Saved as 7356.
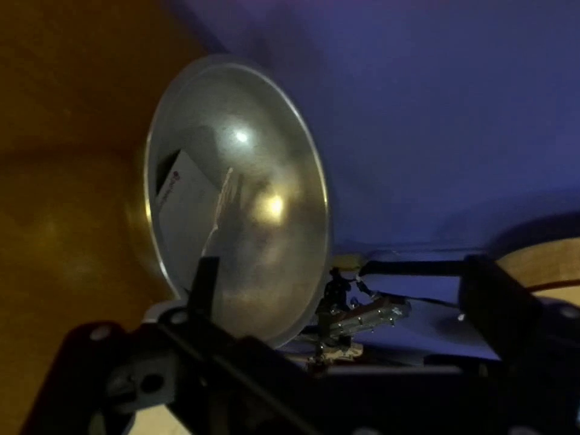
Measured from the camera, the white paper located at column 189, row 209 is 31 cm away.
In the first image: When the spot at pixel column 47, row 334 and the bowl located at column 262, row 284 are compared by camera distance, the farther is the bowl located at column 262, row 284.
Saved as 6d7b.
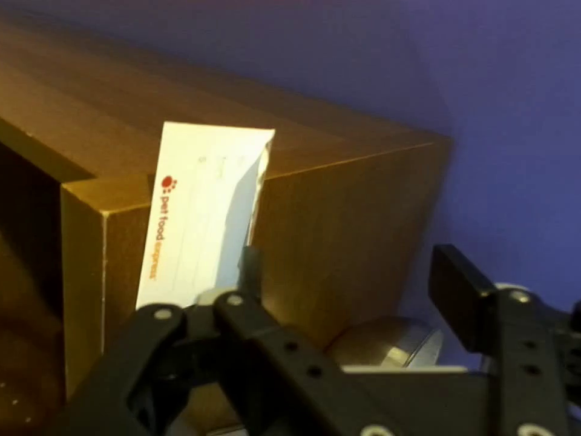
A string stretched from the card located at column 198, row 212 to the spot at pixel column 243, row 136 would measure 4 cm.
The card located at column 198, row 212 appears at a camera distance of 20 cm.
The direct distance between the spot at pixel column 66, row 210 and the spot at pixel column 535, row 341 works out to 17 cm.
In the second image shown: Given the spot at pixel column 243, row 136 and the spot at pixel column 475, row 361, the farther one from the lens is the spot at pixel column 475, row 361.
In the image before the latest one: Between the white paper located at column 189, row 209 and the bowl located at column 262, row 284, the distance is 8 cm.
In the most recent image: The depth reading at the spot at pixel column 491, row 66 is 46 cm.
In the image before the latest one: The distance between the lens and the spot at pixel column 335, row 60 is 41 cm.
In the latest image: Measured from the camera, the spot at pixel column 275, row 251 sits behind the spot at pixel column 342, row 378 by 19 cm.
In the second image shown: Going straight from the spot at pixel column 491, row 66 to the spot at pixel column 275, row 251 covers 33 cm.
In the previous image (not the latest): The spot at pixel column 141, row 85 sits 32 cm from the camera.
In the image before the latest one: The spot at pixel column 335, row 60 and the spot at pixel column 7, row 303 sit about 32 cm from each other.
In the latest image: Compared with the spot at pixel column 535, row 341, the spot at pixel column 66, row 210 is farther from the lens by 8 cm.
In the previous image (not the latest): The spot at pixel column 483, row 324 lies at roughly 15 cm from the camera.
